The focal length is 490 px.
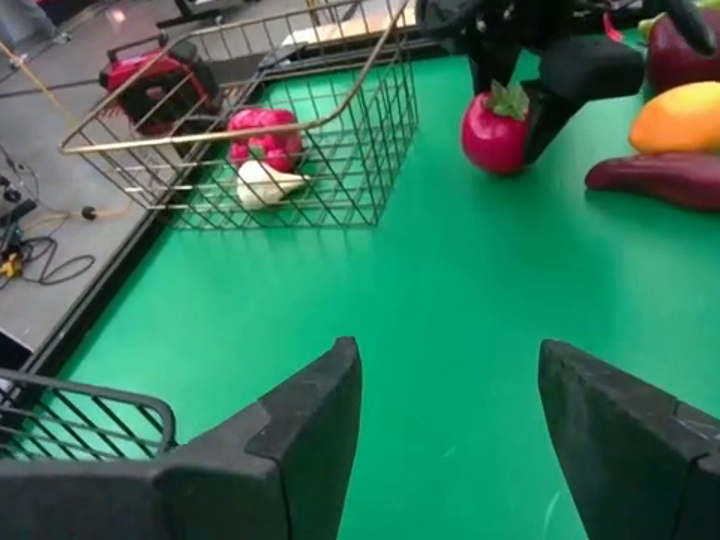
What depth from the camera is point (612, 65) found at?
0.266 metres

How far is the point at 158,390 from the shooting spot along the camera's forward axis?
1.262 ft

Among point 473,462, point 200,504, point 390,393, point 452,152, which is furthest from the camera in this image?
point 452,152

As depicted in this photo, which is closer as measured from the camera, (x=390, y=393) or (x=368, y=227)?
(x=390, y=393)

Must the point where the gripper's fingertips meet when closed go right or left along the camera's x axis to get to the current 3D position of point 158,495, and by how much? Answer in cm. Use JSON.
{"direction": "left", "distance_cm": 3.6}

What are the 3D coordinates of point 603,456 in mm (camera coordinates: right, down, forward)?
(39, 30, 73)

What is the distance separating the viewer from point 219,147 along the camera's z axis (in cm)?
61.9

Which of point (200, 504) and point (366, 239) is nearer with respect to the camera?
point (200, 504)

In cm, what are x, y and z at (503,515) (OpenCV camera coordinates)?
(7.4, 12.6, 24.1)

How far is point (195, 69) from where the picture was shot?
2764 millimetres

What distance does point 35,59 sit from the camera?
4.843 metres

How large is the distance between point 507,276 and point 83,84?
4.434 meters

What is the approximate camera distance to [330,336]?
362mm

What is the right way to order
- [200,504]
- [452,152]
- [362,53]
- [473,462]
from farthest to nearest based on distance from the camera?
[362,53] > [452,152] > [473,462] > [200,504]

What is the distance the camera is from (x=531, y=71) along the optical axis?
1.707ft

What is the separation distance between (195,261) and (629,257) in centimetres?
37.9

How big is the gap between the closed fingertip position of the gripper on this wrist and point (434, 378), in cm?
20.8

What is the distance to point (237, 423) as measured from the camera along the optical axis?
0.069 metres

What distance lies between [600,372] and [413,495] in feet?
0.692

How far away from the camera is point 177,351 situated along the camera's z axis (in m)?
0.407

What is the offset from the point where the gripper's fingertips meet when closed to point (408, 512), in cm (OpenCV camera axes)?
(0.6, 11.1, 15.2)

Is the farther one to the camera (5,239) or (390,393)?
(5,239)

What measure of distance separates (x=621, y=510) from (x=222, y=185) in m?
0.545

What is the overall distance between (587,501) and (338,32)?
76.7 cm

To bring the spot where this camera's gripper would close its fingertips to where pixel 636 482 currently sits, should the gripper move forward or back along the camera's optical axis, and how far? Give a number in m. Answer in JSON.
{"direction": "back", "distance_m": 0.044}

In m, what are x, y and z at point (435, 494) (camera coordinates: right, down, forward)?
(0.042, 0.122, 0.260)

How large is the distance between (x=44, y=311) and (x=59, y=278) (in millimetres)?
193
